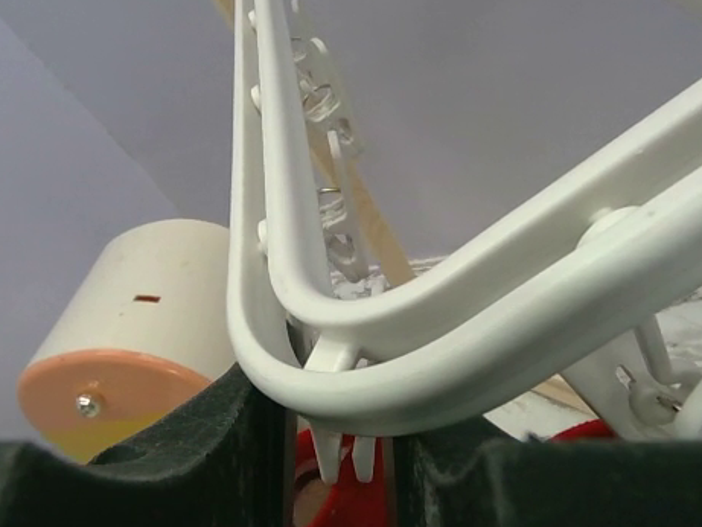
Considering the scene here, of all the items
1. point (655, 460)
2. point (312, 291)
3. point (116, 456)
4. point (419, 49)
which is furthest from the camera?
point (419, 49)

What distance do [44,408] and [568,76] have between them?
0.538 meters

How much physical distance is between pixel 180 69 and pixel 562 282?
640mm

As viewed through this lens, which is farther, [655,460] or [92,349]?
[92,349]

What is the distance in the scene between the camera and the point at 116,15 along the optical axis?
2.014ft

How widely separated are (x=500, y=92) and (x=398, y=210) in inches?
7.95

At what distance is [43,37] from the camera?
663 millimetres

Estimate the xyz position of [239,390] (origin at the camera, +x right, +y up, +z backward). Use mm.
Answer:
(-19, -21, -100)

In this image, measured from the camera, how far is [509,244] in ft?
0.271

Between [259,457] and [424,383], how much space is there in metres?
0.030

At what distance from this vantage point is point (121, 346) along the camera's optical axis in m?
0.461

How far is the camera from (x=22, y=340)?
63.5cm

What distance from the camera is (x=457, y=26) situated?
1.664ft

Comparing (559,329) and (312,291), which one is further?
(312,291)

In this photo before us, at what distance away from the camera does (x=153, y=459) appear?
70 millimetres

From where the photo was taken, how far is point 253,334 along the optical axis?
10.4 centimetres

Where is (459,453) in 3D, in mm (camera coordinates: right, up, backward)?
(13, -23, -72)

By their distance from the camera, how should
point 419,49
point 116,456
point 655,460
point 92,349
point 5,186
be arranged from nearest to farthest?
point 655,460 < point 116,456 < point 92,349 < point 419,49 < point 5,186

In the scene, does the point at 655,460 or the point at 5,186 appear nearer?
the point at 655,460

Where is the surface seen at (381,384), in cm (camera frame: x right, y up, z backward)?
(0.4, -1.7, -8.6)

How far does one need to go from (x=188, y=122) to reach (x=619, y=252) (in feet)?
2.243

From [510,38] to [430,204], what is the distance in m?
0.221

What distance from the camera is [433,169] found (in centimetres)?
63.7
